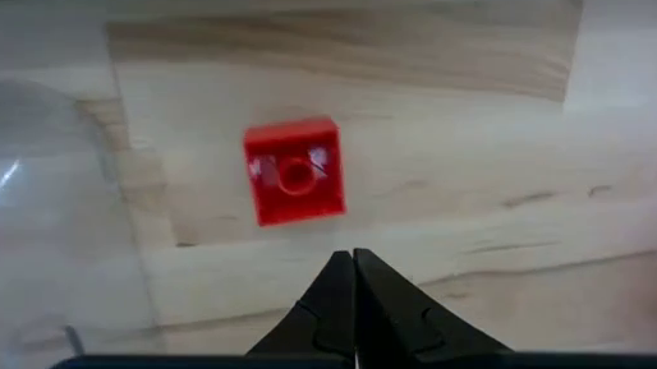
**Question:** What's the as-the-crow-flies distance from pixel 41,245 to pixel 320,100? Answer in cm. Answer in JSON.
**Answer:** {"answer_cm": 12.4}

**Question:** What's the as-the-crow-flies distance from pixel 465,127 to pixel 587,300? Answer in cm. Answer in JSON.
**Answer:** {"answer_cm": 12.4}

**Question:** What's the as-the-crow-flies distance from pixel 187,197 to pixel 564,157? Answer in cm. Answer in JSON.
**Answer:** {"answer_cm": 16.0}

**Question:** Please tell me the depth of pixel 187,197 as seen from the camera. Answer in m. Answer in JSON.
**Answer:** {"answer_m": 0.161}

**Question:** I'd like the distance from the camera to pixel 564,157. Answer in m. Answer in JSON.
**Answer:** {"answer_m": 0.182}

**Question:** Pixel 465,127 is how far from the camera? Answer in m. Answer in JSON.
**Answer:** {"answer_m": 0.169}

